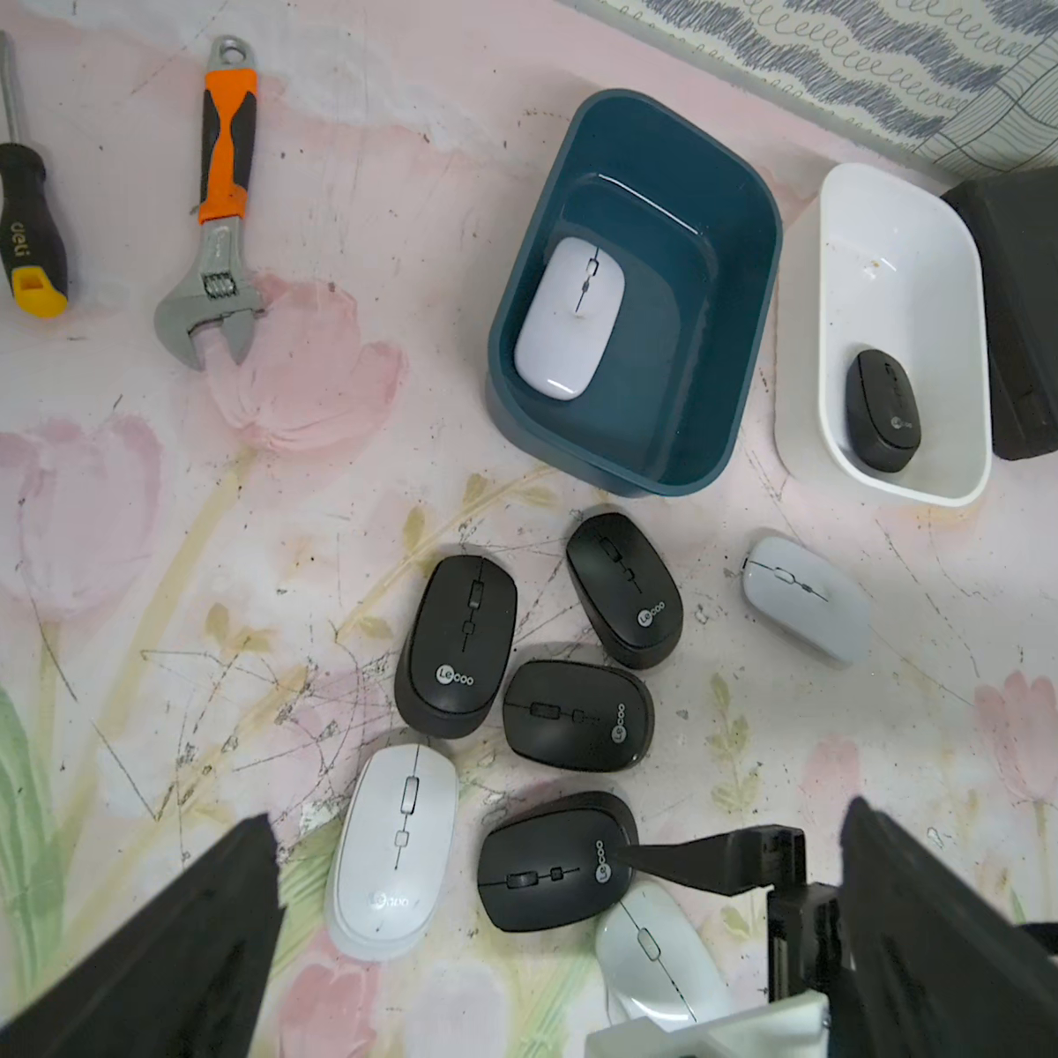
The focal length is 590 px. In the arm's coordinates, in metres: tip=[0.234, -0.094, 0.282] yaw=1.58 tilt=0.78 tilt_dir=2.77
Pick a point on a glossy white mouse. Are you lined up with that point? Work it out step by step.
Glossy white mouse: pixel (666, 982)
Going straight down, the gripper lands at: (405, 722)
Offset right in the image ≈ 0.153 m
Offset up in the image ≈ -0.136 m
Image right, in the arm's axes = (cos(yaw), sin(yaw)) = (cos(1.58), sin(1.58)) = (-0.009, 1.000)
Image up, in the arm's axes = (-sin(yaw), cos(yaw)) = (-1.000, -0.009)
Move = offset right * image right + offset up * image up = 0.153 * (-0.009, 1.000) + (-0.136) * (-1.000, -0.009) = (0.135, 0.154) m
Goal = tip + move = (0.234, -0.094) + (0.135, 0.154) = (0.369, 0.060) m
Distance to move = sqrt(0.135^2 + 0.154^2) = 0.205 m
Lined up (within 0.02 m)? 0.205 >= 0.02, so no
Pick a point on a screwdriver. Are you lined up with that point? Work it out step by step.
Screwdriver: pixel (31, 244)
Going straight down, the gripper lands at: (405, 722)
Offset right in the image ≈ -0.198 m
Offset up in the image ≈ 0.222 m
Image right, in the arm's axes = (cos(yaw), sin(yaw)) = (cos(1.58), sin(1.58)) = (-0.009, 1.000)
Image up, in the arm's axes = (-sin(yaw), cos(yaw)) = (-1.000, -0.009)
Move = offset right * image right + offset up * image up = -0.198 * (-0.009, 1.000) + 0.222 * (-1.000, -0.009) = (-0.220, -0.200) m
Goal = tip + move = (0.234, -0.094) + (-0.220, -0.200) = (0.014, -0.294) m
Distance to move = sqrt((-0.220)^2 + (-0.200)^2) = 0.297 m
Lined up (within 0.02 m)? 0.297 >= 0.02, so no
